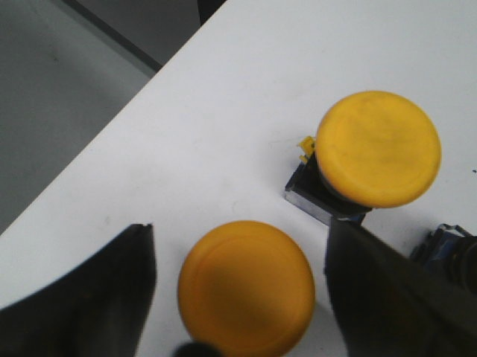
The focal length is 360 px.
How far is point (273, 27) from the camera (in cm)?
21.3
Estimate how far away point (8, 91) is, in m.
1.026
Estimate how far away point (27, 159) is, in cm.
96.7
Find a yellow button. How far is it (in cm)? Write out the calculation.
Location: (246, 293)
Edge pixels: (178, 288), (314, 288)
Size in pixels = 314 - 178 = 136 px
True size ≈ 3.8 cm
Depth = focal length * true size / size in pixels = 360 * 3.8 / 136 = 10.1 cm
